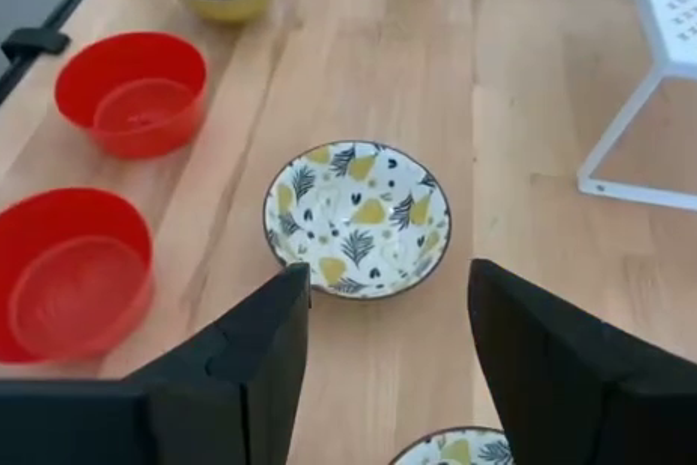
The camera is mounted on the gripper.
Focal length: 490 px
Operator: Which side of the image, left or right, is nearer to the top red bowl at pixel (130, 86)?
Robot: left
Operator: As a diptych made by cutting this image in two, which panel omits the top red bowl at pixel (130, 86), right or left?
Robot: right
